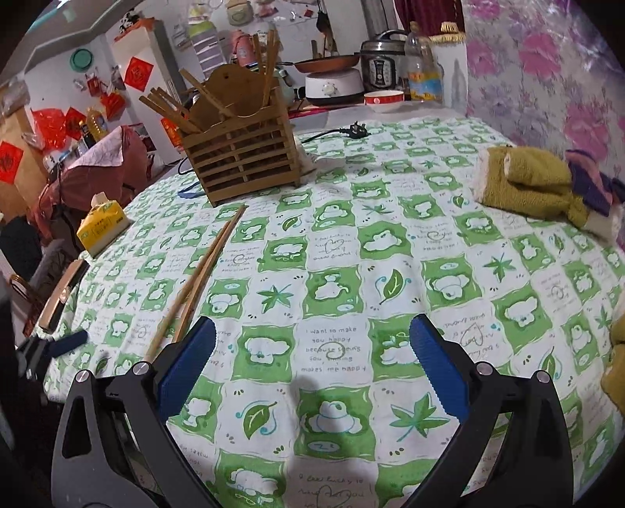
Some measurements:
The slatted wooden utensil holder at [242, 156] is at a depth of 29.6 centimeters.
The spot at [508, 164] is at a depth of 17.2 centimeters.
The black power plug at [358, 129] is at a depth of 42.0 centimeters.
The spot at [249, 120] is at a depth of 25.9 centimeters.
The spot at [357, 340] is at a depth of 14.1 centimeters.
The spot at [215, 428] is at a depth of 11.0 centimeters.
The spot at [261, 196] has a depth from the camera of 32.3 centimeters.
